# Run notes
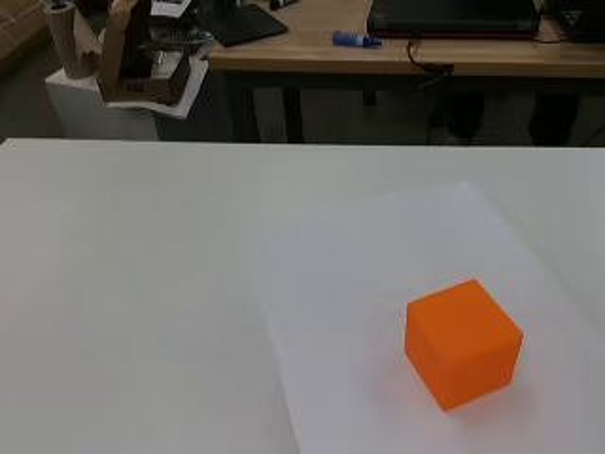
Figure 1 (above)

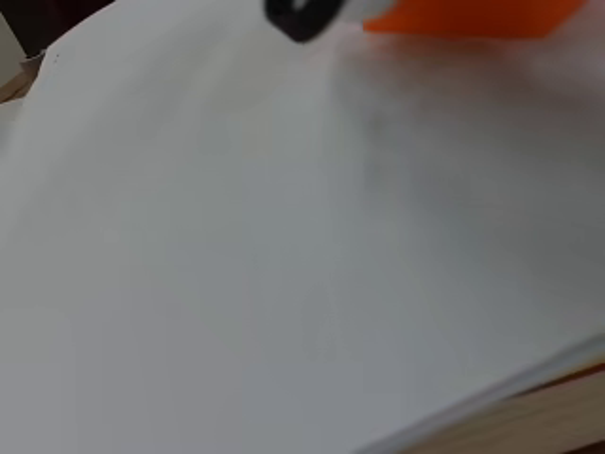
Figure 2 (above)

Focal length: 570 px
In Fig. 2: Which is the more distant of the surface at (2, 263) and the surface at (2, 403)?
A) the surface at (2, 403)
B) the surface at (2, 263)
B

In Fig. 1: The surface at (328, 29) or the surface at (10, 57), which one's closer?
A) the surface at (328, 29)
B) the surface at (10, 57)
A

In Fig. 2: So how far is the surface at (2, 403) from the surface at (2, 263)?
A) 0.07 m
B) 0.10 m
B

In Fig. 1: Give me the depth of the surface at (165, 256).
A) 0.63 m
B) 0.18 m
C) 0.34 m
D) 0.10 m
A

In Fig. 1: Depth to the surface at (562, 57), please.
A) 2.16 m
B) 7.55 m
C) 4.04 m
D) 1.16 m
D

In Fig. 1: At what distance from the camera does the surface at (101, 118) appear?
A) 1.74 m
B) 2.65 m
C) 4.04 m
A

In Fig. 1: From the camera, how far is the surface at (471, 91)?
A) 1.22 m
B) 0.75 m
A

